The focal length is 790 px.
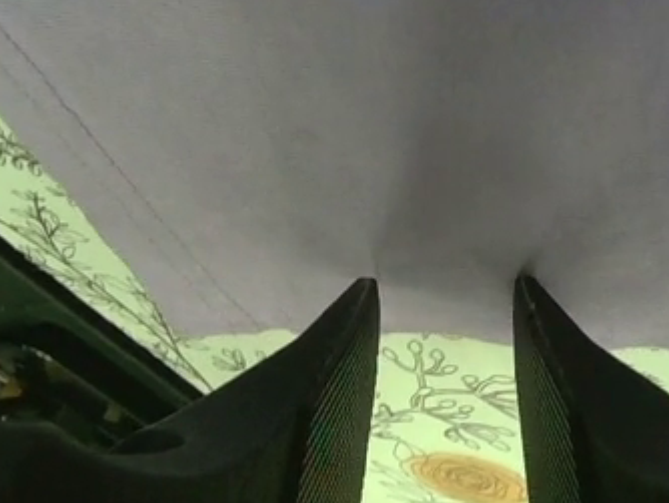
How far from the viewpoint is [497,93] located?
10.9 centimetres

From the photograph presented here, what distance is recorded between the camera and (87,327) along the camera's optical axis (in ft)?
0.77

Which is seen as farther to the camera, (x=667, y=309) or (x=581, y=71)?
(x=667, y=309)

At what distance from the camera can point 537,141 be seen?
11.4 cm

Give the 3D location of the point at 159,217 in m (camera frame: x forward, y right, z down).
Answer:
(0.168, -0.035, -0.007)

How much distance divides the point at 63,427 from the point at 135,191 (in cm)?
15.8

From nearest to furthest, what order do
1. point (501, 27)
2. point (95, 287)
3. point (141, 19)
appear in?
point (501, 27) → point (141, 19) → point (95, 287)

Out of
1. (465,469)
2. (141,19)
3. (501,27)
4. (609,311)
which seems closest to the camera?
(501,27)

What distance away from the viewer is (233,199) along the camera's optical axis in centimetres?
15.4

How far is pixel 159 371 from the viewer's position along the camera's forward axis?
244 mm

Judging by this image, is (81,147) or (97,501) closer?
(97,501)

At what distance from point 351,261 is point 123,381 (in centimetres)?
12.3

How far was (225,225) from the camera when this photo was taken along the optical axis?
0.532 ft

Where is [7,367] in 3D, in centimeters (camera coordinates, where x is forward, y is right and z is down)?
(27.0, -10.3, 3.6)

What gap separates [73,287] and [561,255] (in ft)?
0.43

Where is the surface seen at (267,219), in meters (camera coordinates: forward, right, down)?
(0.156, -0.013, -0.006)

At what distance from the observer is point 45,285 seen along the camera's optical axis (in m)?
0.22

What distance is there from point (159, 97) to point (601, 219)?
0.08 m

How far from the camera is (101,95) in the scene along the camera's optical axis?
5.52 inches

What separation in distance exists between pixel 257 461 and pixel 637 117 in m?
0.07

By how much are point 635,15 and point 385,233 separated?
0.07 meters

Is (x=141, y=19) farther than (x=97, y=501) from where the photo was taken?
Yes

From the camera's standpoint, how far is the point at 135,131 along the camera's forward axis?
0.15 metres
